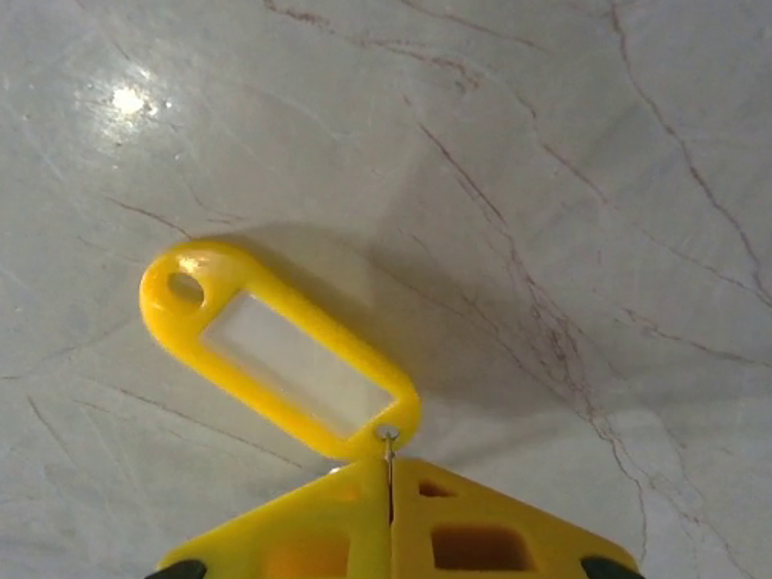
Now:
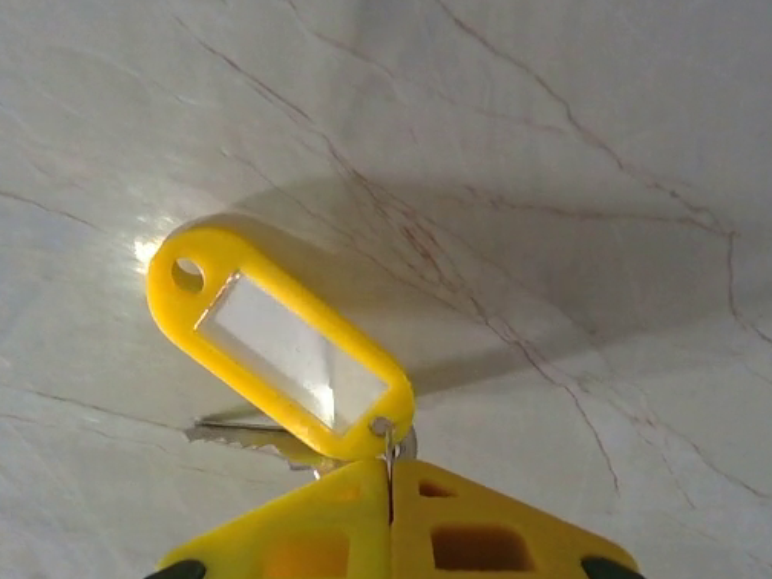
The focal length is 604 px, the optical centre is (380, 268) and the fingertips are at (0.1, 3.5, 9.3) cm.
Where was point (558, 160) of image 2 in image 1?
[725, 306]
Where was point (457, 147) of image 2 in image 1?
[636, 276]
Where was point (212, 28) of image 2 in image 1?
[438, 114]
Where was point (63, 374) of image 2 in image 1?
[154, 380]
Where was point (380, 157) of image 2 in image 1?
[558, 268]
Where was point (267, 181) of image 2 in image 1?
[435, 264]
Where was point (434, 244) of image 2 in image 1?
[573, 350]
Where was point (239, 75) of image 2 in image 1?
[448, 165]
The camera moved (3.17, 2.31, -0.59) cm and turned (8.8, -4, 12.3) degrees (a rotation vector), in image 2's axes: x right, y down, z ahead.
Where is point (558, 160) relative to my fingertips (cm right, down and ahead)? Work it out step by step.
Same point in image 1: (725, 306)
Lens distortion: small
Without the rotation = (725, 306) rotated by (-8.8, 4, -12.3) degrees = (798, 320)
Disparity in x = 798 − 558 = 240 px
Pixels from centre = 798 − 380 = 418 px
Depth = (focal length × move right − pixels from centre × move ahead) / disparity = (604 × 3.17 − 418 × (-0.59)) / 240 = (1914.68 − (-246.62)) / 240 = 2161.3 / 240 = 9.0 cm
Right of the camera = (x − centre x) × depth / focal length = (558 − 380) × 9.0 / 604 = 2.7 cm
Down from the camera = (y − centre y) × depth / focal length = (160 − 268) × 9.0 / 604 = -1.6 cm
Offset = (right, down, depth) − fingertips = (2.7, -1.6, 9.0) − (0.1, 3.5, 9.3) = (2.6, -5.1, -0.3) cm
Between the fingers? no
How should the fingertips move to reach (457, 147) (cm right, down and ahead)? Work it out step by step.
Same point in image 1: (636, 276)
Lens distortion: small
Without the rotation = (636, 276) rotated by (-8.8, 4, -12.3) degrees = (695, 309)
Disparity in x = 695 − 457 = 238 px
Pixels from centre = 695 − 380 = 315 px
Depth = (focal length × move right − pixels from centre × move ahead) / disparity = (604 × 3.17 − 315 × (-0.59)) / 238 = (1914.68 − (-185.85)) / 238 = 2100.53 / 238 = 8.8 cm
Right of the camera = (x − centre x) × depth / focal length = (457 − 380) × 8.8 / 604 = 1.1 cm
Down from the camera = (y − centre y) × depth / focal length = (147 − 268) × 8.8 / 604 = -1.8 cm
Offset = (right, down, depth) − fingertips = (1.1, -1.8, 8.8) − (0.1, 3.5, 9.3) = (1.0, -5.3, -0.5) cm
Between the fingers? no
